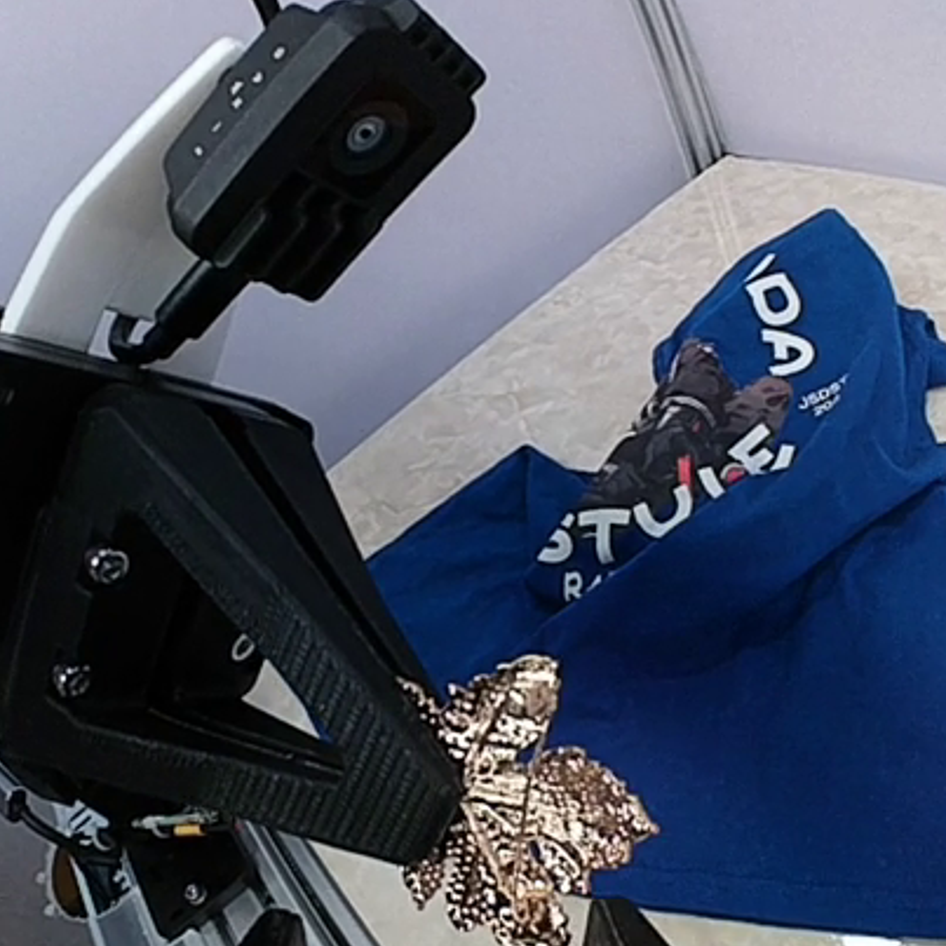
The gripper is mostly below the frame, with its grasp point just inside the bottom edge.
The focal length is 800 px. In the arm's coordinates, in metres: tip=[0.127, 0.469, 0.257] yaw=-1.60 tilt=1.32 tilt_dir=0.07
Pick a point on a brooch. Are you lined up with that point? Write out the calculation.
Brooch: pixel (522, 801)
Spot straight below the gripper: below the image
Error right in the image ≈ 0.015 m
Error up in the image ≈ 0.012 m
Image right, in the arm's axes = (cos(yaw), sin(yaw)) = (cos(-1.60), sin(-1.60)) = (-0.029, -1.000)
Image up, in the arm's axes = (-sin(yaw), cos(yaw)) = (1.000, -0.029)
Move = error right · image right + error up · image up = 0.015 · (-0.029, -1.000) + 0.012 · (1.000, -0.029) = (0.012, -0.015) m
New position = tip + move = (0.127, 0.469) + (0.012, -0.015) = (0.139, 0.454) m
Length of the move = √(0.012² + (-0.015)²) = 0.019 m
Lined up (within 0.02 m)? 0.019 < 0.02, so yes
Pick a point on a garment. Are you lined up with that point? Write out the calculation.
Garment: pixel (822, 712)
Spot straight below the gripper: below the image
Error right in the image ≈ 0.094 m
Error up in the image ≈ 0.150 m
Image right, in the arm's axes = (cos(yaw), sin(yaw)) = (cos(-1.60), sin(-1.60)) = (-0.029, -1.000)
Image up, in the arm's axes = (-sin(yaw), cos(yaw)) = (1.000, -0.029)
Move = error right · image right + error up · image up = 0.094 · (-0.029, -1.000) + 0.150 · (1.000, -0.029) = (0.147, -0.098) m
New position = tip + move = (0.127, 0.469) + (0.147, -0.098) = (0.274, 0.371) m
Length of the move = √(0.147² + (-0.098)²) = 0.177 m
Lined up (within 0.02 m)? 0.177 ≥ 0.02, so no
